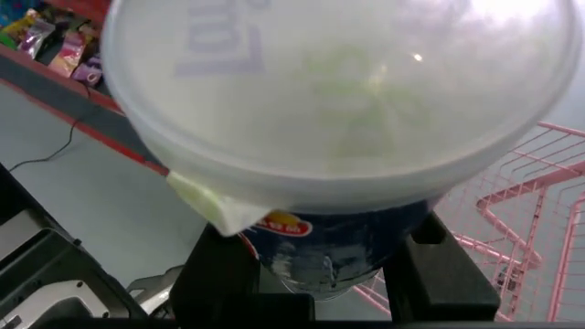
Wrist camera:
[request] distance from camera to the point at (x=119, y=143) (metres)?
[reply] Around 1.359 metres.
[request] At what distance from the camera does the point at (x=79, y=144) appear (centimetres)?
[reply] Looks like 150.4 centimetres.
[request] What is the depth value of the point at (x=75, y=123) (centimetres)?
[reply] The depth is 145.6 centimetres.
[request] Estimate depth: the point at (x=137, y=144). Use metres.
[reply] Estimated at 1.334 metres.
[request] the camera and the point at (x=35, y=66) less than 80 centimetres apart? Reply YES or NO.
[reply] NO
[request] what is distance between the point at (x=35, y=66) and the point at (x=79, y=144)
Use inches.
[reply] About 21.5 inches, straight-line.
